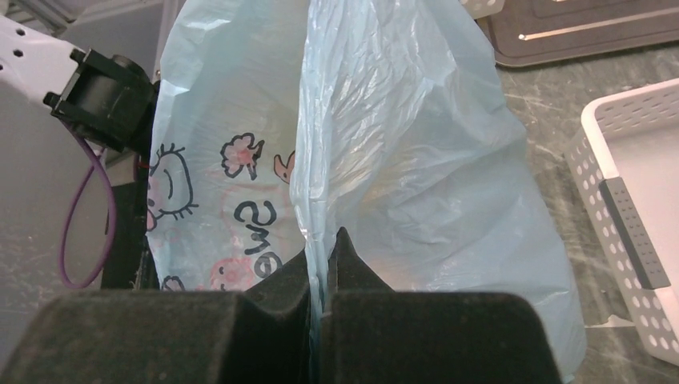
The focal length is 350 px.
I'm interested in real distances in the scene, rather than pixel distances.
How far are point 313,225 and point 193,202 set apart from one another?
0.22 meters

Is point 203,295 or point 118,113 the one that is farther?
point 118,113

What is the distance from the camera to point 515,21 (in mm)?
402

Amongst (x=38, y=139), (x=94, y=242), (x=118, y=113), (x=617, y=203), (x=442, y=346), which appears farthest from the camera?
(x=38, y=139)

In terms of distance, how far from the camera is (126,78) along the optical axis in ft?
1.10

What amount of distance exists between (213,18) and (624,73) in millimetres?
400

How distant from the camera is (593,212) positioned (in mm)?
311

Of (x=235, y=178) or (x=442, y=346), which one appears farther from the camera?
(x=235, y=178)

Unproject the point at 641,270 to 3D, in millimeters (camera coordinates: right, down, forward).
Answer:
(204, 56, 237)

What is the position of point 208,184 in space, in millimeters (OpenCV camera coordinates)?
(-114, -5, 289)

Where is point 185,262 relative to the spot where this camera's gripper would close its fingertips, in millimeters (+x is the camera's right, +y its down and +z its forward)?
(-122, 38, 126)

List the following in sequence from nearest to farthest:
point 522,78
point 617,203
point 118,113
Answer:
point 617,203
point 118,113
point 522,78

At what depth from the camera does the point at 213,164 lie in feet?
0.94

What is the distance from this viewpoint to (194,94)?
0.25 meters

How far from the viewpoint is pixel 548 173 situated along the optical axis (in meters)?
0.35

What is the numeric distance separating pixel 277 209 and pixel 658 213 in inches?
13.68

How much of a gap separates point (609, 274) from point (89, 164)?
0.63 metres

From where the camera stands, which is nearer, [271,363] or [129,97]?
[271,363]

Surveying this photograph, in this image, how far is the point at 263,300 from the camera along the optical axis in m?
0.07

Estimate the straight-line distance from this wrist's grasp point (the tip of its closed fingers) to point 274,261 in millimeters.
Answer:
178

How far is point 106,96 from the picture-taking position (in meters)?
0.33

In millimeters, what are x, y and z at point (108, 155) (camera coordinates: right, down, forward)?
(-329, -48, 478)

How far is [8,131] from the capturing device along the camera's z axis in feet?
1.78

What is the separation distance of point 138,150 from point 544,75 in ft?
1.52

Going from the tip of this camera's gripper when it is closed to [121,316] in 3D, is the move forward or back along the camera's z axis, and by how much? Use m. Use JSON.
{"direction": "back", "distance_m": 0.117}

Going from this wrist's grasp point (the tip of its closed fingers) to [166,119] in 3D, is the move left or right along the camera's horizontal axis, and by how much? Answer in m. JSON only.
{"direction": "left", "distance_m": 0.121}

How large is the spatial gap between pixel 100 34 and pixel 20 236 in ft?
1.10
